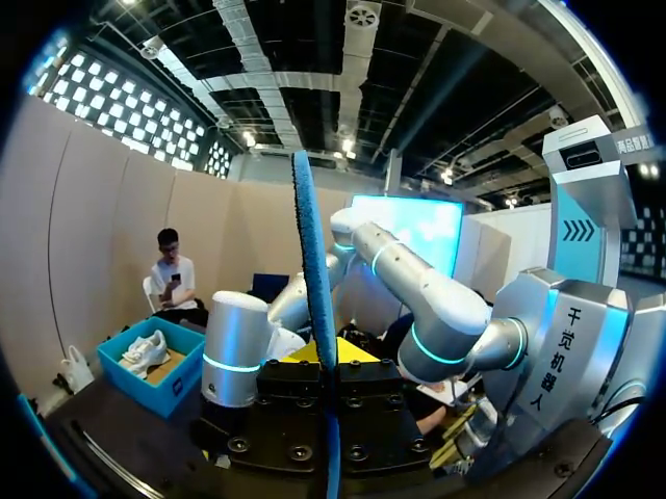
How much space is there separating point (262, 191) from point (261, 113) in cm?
413.4

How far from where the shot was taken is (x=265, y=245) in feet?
8.16

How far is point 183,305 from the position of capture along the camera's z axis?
1552 mm

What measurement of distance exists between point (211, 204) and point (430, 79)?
4246 millimetres

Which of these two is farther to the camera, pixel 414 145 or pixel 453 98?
pixel 414 145

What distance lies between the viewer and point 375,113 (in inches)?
177.77

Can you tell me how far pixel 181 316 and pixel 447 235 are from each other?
2256 millimetres

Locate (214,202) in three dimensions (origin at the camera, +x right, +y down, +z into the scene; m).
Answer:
(-1.449, -0.650, 2.417)

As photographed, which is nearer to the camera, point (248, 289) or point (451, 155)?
point (248, 289)

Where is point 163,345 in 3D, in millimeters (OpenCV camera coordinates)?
(-648, 354, 614)

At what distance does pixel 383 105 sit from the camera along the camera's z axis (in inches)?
161.48

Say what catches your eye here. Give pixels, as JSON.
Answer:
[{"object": "insole", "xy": [314, 301]}]

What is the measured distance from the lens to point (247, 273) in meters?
2.53

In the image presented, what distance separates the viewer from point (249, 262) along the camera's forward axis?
8.293 ft

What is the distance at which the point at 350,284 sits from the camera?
231.7 cm

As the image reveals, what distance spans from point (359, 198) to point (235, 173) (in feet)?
20.77

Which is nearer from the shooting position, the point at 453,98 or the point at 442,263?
the point at 442,263

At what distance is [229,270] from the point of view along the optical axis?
2571mm
